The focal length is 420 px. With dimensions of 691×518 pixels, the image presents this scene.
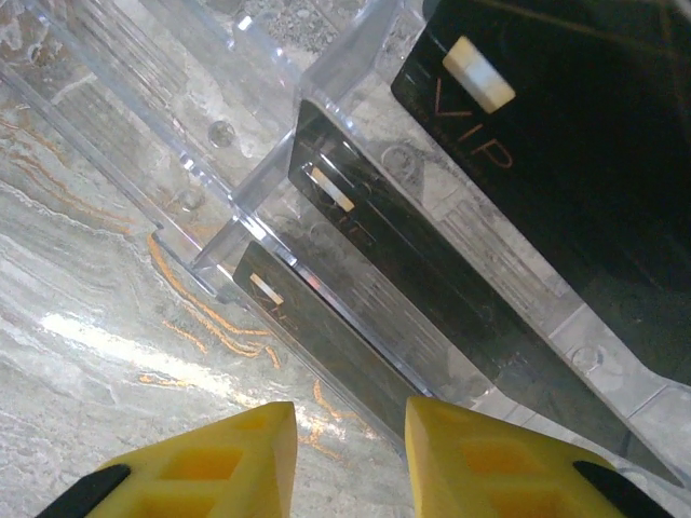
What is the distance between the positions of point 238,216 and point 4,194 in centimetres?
7.6

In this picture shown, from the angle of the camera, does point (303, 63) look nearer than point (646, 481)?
Yes

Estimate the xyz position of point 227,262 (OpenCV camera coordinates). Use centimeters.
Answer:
(-3.9, 0.1, 13.8)

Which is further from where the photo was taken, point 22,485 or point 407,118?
point 22,485

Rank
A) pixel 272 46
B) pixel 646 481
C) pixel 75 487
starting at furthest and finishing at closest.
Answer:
pixel 646 481 → pixel 272 46 → pixel 75 487

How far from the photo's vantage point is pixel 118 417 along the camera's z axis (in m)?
0.15

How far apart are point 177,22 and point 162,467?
123 mm

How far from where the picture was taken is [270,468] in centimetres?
6.9

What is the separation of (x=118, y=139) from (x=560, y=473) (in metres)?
0.14

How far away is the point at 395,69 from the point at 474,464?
4.23 inches

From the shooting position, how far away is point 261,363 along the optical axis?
0.471ft

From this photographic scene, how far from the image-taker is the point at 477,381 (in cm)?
14.4

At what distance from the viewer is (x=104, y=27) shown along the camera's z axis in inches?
4.99

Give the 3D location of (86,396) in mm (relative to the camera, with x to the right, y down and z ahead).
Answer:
(-91, 48, 147)

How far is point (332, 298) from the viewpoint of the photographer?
138 millimetres

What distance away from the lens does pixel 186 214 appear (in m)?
0.14

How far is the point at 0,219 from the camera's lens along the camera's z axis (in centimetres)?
13.7

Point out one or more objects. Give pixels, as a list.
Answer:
- credit cards (313, 335)
- clear rack (216, 140)
- clear stand (216, 98)
